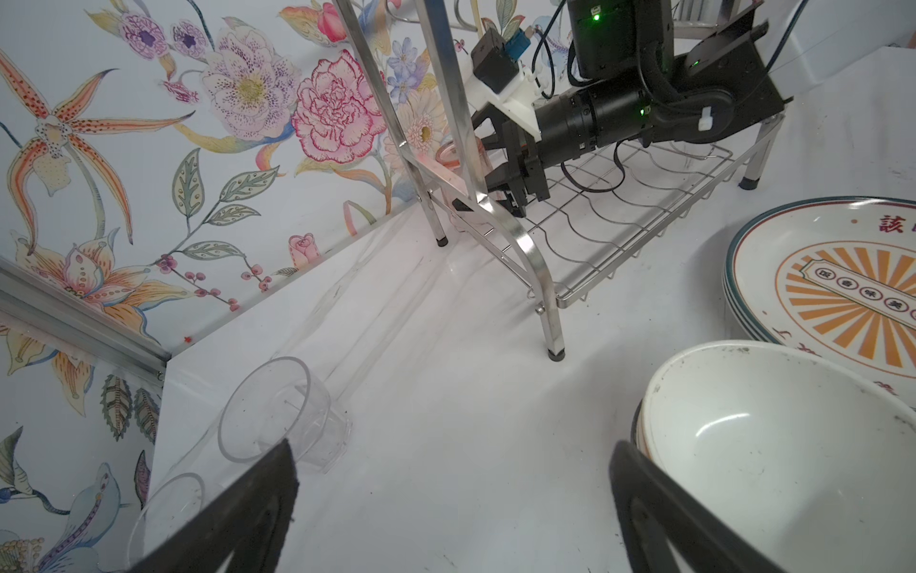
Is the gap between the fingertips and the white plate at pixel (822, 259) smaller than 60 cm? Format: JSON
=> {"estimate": true}
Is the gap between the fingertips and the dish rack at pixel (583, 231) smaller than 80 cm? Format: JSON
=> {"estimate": true}
